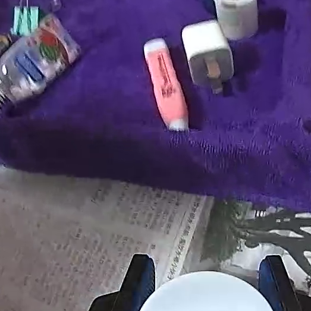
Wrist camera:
Tell me which of the spot at (157, 144) and the spot at (214, 79) is more distant from the lens.
a: the spot at (214, 79) b: the spot at (157, 144)
-> a
Is the spot at (177, 163) out past 70 mm from the camera?
a: No b: Yes
-> b
Please tell me the depth of the spot at (160, 76) as seen from the camera.
a: 223 mm b: 125 mm
-> a
